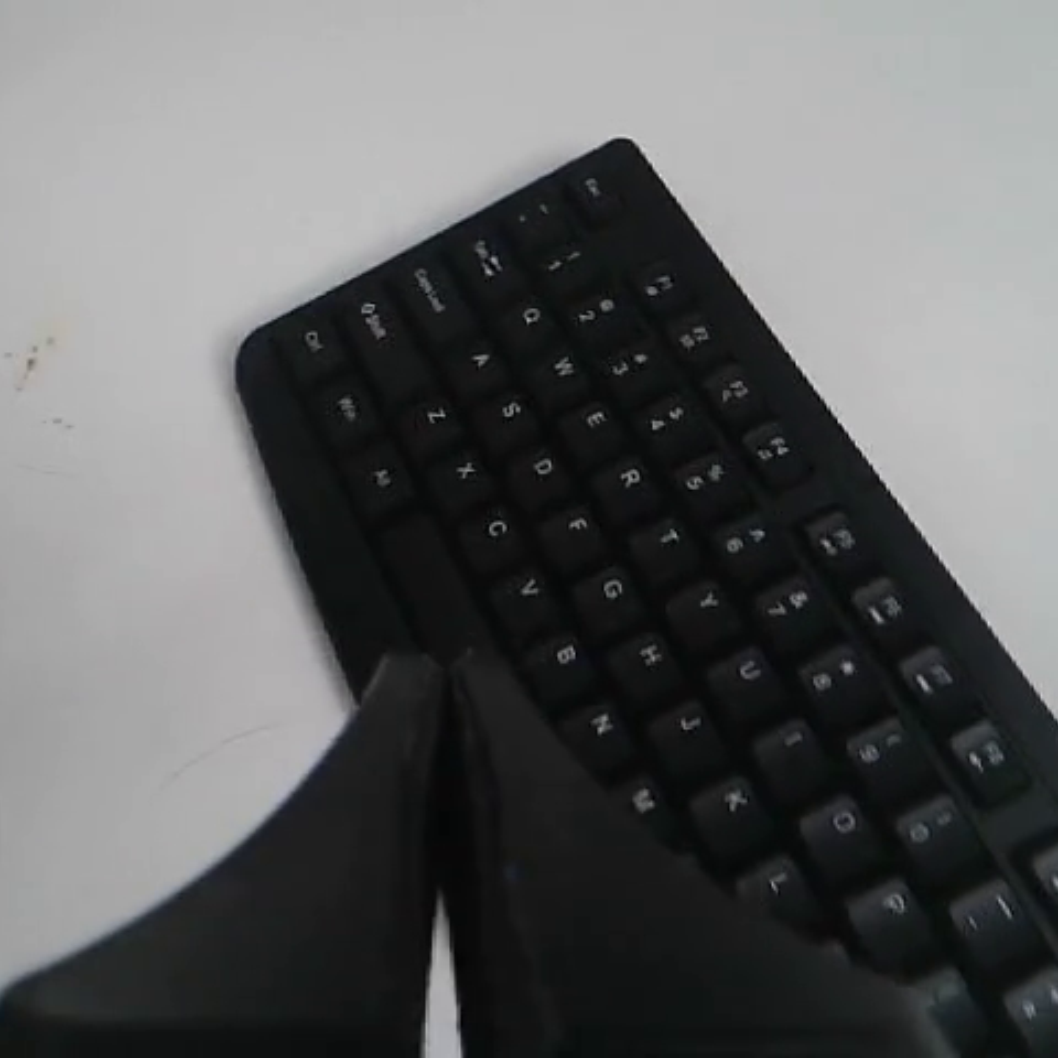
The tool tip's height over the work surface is 6.7 inches.
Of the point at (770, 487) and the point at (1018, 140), the point at (1018, 140) is lower.
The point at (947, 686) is 1.0 inches above the work surface.
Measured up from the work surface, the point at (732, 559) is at 0.9 inches.
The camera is 11.5 inches above the work surface.
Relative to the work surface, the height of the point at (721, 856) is 0.9 inches.
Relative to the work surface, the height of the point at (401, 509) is 0.7 inches.
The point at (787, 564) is 0.9 inches above the work surface.
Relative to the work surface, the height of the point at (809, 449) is 0.8 inches.
